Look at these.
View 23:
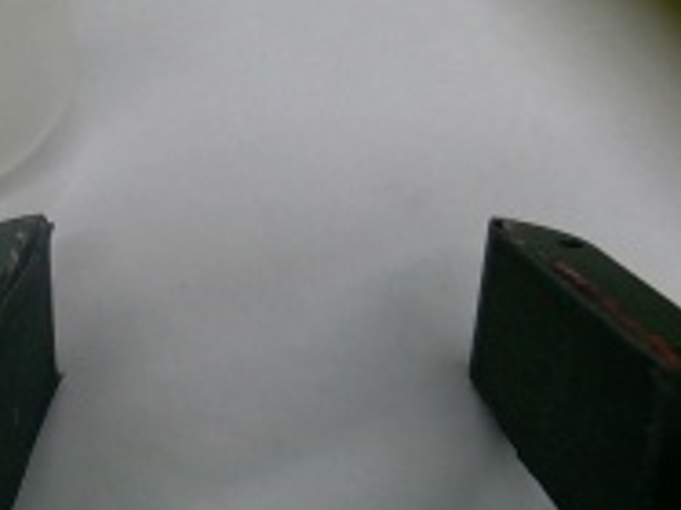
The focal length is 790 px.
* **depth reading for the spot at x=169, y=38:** 132 millimetres
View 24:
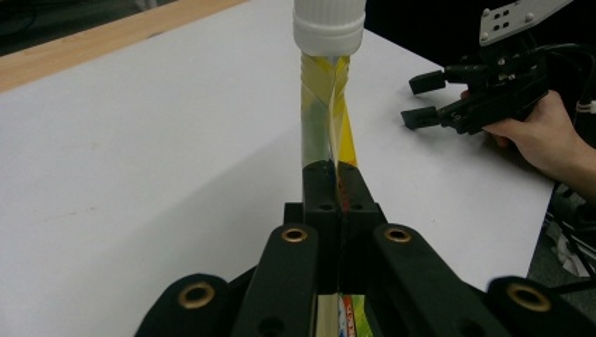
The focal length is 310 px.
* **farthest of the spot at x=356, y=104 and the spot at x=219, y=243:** the spot at x=356, y=104
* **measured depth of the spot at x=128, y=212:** 253 millimetres
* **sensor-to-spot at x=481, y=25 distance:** 279 millimetres
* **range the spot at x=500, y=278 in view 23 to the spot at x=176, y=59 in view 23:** 69 millimetres
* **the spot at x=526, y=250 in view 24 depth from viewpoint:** 283 millimetres
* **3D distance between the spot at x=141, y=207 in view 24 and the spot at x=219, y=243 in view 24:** 76 millimetres
